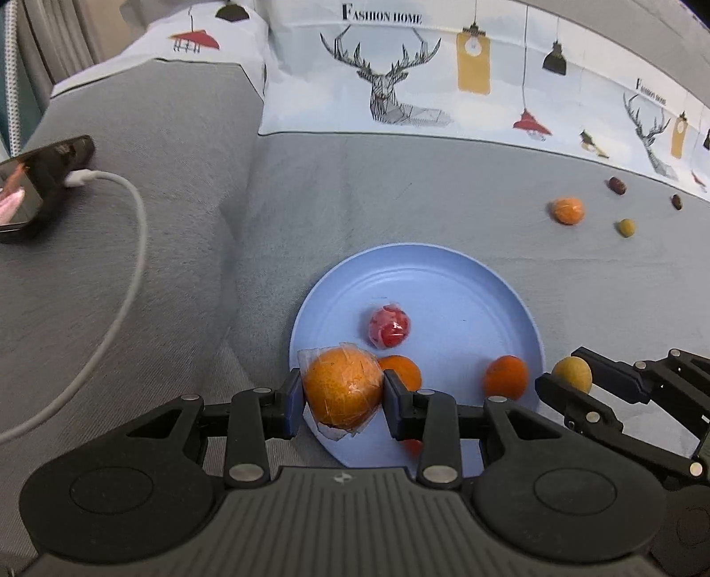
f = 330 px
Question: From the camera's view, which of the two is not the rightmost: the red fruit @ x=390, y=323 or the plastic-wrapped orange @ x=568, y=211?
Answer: the red fruit

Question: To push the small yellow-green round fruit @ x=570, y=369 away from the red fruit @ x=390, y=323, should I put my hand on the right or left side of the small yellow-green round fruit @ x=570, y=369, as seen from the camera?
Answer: left

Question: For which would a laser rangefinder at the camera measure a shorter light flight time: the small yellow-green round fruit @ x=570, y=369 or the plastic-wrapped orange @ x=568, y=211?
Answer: the small yellow-green round fruit

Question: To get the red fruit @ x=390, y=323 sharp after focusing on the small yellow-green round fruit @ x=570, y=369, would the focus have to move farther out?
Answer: yes

